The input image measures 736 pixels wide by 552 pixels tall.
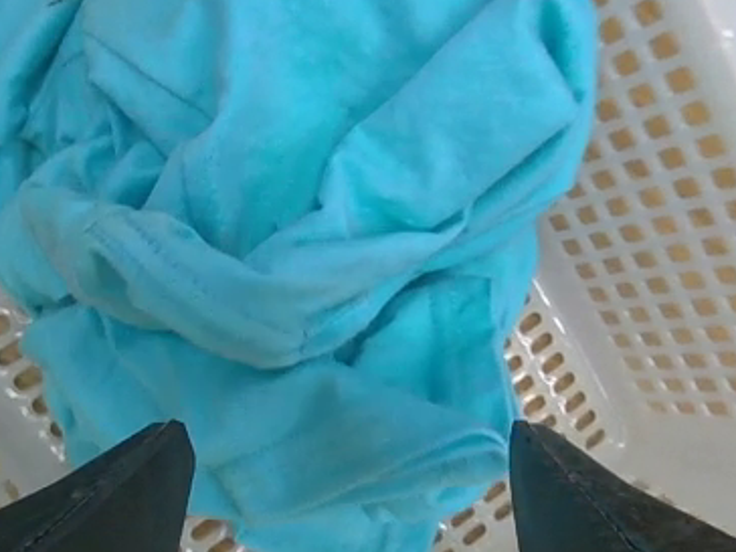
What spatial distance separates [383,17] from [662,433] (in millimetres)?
195

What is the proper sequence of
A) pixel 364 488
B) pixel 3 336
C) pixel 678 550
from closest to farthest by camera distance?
pixel 678 550, pixel 364 488, pixel 3 336

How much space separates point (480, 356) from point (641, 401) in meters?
0.102

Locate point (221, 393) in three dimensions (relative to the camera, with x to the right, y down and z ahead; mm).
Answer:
(-37, 30, 199)

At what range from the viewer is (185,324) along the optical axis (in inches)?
6.55

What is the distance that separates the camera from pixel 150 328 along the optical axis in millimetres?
197

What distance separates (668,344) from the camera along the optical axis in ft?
0.913

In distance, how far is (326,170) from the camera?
0.647 feet

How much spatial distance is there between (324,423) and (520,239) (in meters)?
0.098

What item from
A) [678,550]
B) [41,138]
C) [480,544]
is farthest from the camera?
[480,544]

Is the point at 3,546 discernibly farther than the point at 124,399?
No

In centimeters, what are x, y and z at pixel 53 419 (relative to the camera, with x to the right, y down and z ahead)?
(-10.2, 4.7, 25.5)

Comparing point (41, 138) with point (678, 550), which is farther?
point (41, 138)

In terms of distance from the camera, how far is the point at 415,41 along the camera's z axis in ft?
0.658

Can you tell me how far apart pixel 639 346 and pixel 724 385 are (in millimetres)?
33

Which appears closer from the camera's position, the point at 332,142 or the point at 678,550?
the point at 678,550

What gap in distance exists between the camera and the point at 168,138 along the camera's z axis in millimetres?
199

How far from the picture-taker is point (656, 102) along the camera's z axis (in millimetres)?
231

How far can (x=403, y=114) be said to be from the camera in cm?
19.9

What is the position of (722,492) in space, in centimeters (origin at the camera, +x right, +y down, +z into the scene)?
(12.8, 7.8, 27.5)

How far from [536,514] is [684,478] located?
191 millimetres

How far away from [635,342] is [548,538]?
0.613ft

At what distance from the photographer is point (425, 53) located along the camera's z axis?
201 millimetres
